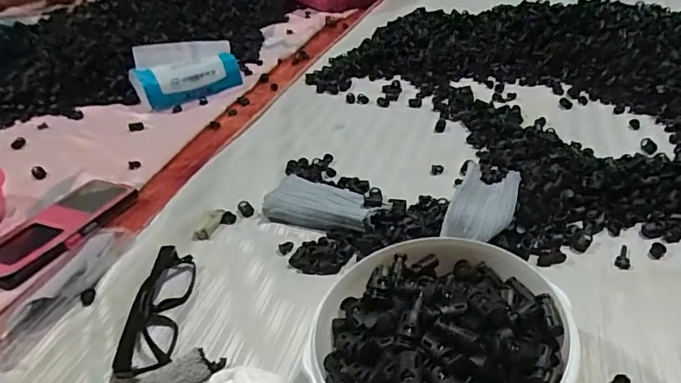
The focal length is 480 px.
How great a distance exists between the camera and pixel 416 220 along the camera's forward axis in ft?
1.513

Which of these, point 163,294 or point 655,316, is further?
point 163,294

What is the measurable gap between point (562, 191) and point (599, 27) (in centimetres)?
39.8

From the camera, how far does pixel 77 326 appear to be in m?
0.421

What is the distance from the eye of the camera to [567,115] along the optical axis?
2.027ft

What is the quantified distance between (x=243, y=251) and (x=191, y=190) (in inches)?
5.13

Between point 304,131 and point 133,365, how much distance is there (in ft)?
1.290

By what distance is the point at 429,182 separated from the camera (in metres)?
0.541

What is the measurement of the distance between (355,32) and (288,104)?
0.357 meters

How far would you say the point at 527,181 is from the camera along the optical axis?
46.0cm

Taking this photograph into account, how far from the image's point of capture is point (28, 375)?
38.8 cm

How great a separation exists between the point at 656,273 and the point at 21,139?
0.901 meters

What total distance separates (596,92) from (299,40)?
24.93 inches

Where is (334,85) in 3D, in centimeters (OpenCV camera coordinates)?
(-0.7, -17.5, 80.7)

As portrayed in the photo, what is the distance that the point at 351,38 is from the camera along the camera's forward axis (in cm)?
101.7

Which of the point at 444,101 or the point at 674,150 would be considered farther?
the point at 444,101

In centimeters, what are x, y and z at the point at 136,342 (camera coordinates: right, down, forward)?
(-15.8, 11.9, 39.3)

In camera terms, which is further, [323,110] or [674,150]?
[323,110]

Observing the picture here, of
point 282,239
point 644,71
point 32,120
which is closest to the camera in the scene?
point 282,239

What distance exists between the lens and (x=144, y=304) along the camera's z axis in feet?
1.379

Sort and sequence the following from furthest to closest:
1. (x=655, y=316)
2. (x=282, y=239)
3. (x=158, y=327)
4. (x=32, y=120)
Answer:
(x=32, y=120), (x=282, y=239), (x=158, y=327), (x=655, y=316)

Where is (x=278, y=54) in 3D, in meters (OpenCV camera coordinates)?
(-0.117, -0.270, 0.986)

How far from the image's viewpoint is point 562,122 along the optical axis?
1.983 feet
